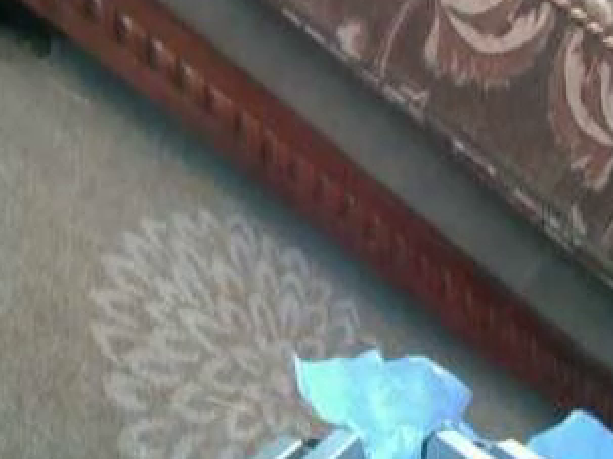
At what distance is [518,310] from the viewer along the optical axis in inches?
35.58

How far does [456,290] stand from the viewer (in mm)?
886

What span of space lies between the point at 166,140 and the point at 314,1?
1.099ft

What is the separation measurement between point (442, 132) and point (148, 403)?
38.0 cm

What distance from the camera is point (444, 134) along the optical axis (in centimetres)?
74.0

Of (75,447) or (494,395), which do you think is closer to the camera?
(75,447)

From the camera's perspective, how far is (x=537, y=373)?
0.928 metres

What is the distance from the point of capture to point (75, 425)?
1.930 ft

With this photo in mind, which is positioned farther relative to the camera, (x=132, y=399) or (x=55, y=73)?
(x=55, y=73)

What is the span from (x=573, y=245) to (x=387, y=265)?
23.7cm

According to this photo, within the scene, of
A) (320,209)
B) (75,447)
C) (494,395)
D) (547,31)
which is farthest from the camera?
(494,395)

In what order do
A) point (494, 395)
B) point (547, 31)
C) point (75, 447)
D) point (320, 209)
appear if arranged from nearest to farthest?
point (75, 447) < point (547, 31) < point (320, 209) < point (494, 395)

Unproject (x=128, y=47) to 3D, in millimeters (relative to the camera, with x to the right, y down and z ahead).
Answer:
(-208, -161, 786)

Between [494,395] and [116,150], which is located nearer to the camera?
[116,150]

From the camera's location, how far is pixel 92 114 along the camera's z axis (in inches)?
34.49

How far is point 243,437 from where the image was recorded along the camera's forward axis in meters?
0.690

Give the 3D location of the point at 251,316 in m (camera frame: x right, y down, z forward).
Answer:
(-0.066, 0.079, 0.819)

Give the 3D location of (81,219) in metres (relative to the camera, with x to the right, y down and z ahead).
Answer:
(-0.246, -0.009, 0.745)

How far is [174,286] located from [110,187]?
127 millimetres

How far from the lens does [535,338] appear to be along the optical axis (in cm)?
91.3

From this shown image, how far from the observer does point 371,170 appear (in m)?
0.844

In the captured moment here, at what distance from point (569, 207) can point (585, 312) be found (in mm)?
204

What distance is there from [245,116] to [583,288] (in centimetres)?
49.0
